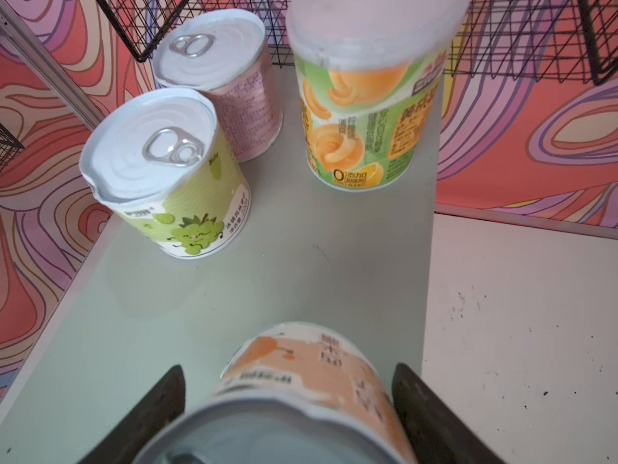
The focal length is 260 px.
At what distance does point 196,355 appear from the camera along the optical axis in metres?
0.139

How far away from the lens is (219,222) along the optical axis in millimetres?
149

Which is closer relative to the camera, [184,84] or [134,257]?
[184,84]

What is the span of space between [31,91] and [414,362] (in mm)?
785

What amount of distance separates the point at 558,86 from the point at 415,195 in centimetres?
35.6

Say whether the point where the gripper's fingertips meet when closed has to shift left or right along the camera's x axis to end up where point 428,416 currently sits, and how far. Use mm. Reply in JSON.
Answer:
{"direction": "right", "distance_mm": 43}

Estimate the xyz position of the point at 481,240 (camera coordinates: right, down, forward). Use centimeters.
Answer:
(32.5, 1.5, 52.9)

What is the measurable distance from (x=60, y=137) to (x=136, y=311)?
2.145 feet

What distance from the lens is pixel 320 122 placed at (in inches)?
5.49

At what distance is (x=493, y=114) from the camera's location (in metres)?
0.416

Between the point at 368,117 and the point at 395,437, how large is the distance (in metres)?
0.115

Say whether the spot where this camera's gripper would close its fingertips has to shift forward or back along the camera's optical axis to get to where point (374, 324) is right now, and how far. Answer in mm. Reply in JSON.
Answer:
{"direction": "forward", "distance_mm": 46}

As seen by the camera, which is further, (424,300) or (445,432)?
(424,300)

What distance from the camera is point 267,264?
15.9 centimetres

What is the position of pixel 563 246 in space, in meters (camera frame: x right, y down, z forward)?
(0.452, 0.024, 0.513)

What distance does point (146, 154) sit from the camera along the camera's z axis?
125 millimetres

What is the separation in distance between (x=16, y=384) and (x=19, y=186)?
15.18 inches

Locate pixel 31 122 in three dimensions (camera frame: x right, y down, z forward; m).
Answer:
(-0.581, -0.215, 0.486)

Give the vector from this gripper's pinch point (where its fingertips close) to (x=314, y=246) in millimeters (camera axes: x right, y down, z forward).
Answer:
(13, -42, 67)

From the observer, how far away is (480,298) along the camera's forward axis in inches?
18.98

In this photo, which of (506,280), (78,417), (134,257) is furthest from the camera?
(506,280)

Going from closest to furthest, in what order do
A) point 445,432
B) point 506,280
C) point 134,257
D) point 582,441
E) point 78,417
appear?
point 445,432, point 78,417, point 134,257, point 582,441, point 506,280

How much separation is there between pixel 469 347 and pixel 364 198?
1.333 ft

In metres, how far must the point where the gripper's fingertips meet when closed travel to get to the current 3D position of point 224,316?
0.066

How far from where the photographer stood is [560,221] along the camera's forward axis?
1.795 feet

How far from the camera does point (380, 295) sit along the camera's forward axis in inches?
5.73
